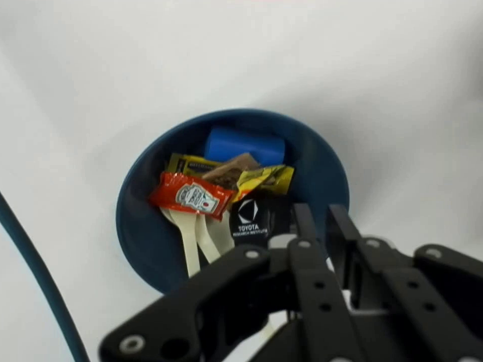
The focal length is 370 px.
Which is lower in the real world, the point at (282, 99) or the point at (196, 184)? the point at (282, 99)
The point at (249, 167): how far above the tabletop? roughly 37 mm
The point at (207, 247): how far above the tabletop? roughly 43 mm
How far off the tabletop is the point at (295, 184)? roughly 17 mm
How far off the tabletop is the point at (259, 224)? roughly 53 mm
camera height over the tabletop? roughly 288 mm
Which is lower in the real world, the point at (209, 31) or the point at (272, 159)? the point at (209, 31)
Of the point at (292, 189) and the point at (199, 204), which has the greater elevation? the point at (199, 204)
